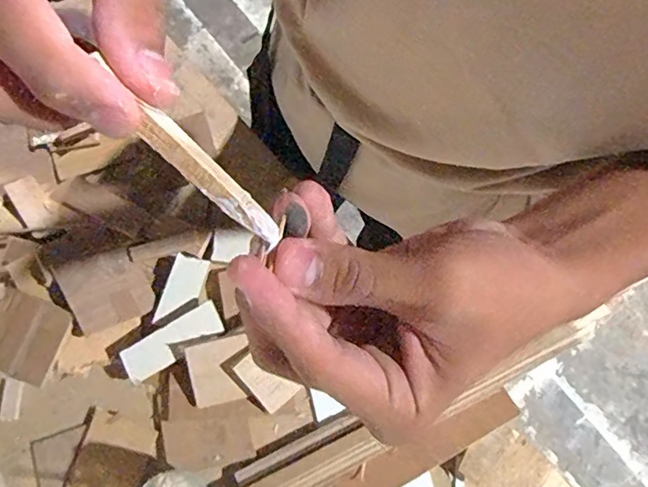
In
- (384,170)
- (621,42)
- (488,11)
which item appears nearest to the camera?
(621,42)

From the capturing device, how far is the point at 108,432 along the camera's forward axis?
54.8 centimetres

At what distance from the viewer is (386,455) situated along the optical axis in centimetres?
52.6

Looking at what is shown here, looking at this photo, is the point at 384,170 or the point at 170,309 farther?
the point at 170,309

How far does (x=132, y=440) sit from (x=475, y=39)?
500 millimetres

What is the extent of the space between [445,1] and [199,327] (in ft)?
1.336

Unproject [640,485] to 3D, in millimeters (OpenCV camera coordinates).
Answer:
(763, 583, 1295)

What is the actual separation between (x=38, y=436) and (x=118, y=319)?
146 mm

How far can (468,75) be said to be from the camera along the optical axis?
29.2 centimetres

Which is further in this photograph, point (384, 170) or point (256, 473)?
point (256, 473)

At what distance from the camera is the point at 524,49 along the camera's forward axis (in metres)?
0.259

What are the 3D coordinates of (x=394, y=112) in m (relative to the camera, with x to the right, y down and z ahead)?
(0.046, -0.085, 0.349)

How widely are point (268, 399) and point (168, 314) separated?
0.142m

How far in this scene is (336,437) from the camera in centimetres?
53.2

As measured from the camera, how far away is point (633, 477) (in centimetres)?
129.5

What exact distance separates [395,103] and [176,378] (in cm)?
38.1

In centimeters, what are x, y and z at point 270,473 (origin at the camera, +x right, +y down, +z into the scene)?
(-5.4, 23.0, 52.7)

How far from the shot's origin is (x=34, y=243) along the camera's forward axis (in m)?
0.587

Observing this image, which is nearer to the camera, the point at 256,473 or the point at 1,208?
the point at 256,473

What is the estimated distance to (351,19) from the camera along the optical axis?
0.315 m

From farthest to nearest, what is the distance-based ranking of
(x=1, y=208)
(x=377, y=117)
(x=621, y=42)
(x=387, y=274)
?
1. (x=1, y=208)
2. (x=377, y=117)
3. (x=621, y=42)
4. (x=387, y=274)

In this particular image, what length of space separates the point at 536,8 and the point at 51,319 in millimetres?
527

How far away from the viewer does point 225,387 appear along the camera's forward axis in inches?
21.44
